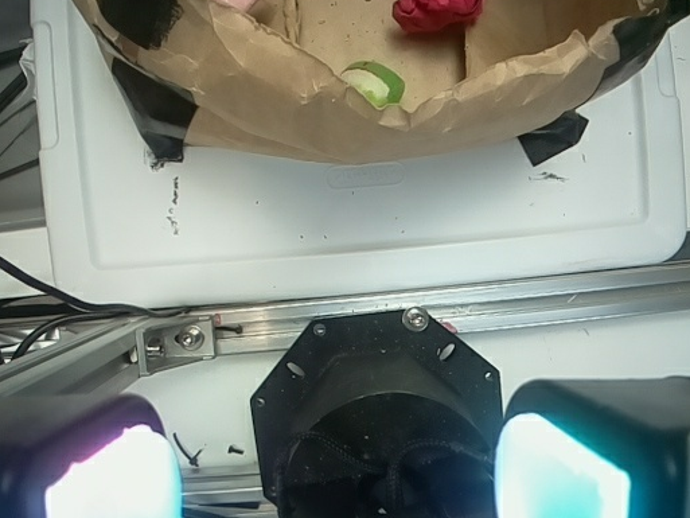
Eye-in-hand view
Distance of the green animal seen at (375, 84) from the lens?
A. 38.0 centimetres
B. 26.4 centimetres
B
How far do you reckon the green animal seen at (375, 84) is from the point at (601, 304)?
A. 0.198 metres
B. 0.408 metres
A
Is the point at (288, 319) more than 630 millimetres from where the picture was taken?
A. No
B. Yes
A
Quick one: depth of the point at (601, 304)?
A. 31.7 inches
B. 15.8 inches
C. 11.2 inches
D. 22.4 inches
C
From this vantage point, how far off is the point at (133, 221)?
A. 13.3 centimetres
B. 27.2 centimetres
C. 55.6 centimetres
B
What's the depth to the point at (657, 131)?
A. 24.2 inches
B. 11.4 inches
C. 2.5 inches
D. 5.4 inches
B
